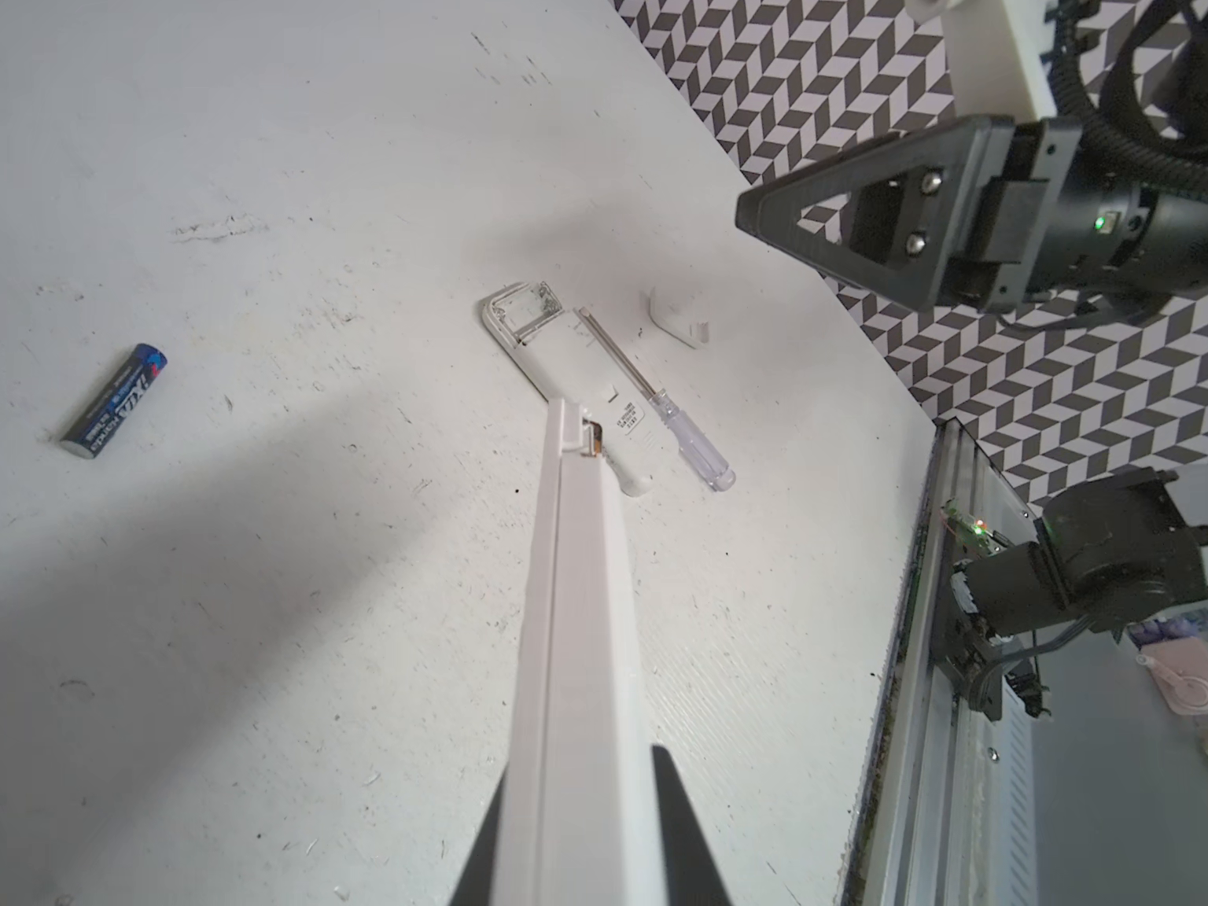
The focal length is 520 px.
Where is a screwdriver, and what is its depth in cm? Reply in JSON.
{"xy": [696, 448], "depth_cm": 34.7}
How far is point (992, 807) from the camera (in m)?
0.353
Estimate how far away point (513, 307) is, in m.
0.311
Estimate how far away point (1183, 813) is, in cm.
51.3
